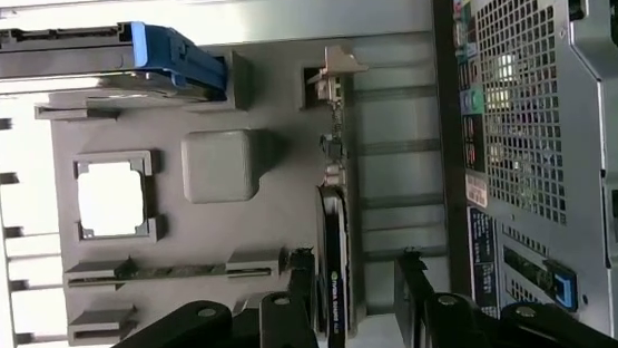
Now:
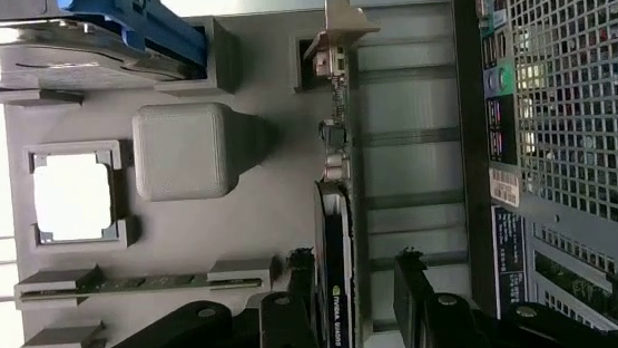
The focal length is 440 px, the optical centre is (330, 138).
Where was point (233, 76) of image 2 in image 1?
[247, 96]
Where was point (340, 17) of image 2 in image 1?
[336, 62]
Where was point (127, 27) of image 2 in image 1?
[175, 72]
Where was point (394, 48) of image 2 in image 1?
[384, 71]
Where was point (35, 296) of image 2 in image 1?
[80, 282]
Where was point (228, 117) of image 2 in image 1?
[252, 140]
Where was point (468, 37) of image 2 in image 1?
[447, 62]
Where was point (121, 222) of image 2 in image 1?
[152, 220]
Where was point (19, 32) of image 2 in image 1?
[98, 80]
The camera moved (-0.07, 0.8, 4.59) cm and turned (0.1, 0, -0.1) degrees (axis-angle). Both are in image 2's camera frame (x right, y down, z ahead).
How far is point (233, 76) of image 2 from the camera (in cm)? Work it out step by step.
Same point in image 1: (247, 96)
Lens distortion: small
With the camera's turn undone = (247, 96) rotated by (-0.1, 0, 0.1) degrees = (247, 97)
Disparity in y = 97 − 76 = 21 px
Pixels from centre = 97 − 138 = -41 px
Depth = (focal length × move down − pixels from centre × move ahead) / disparity = (440 × 0.8 − (-41) × 4.59) / 21 = (352 − (-188.19)) / 21 = 540.19 / 21 = 25.7 cm
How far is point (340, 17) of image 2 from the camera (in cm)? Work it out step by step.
Same point in image 1: (336, 62)
Lens distortion: small
With the camera's turn undone = (336, 62) rotated by (-0.1, 0, 0.1) degrees = (336, 63)
Disparity in y = 63 − 17 = 46 px
Pixels from centre = 63 − 138 = -75 px
Depth = (focal length × move down − pixels from centre × move ahead) / disparity = (440 × 0.8 − (-75) × 4.59) / 46 = (352 − (-344.25)) / 46 = 696.25 / 46 = 15.1 cm
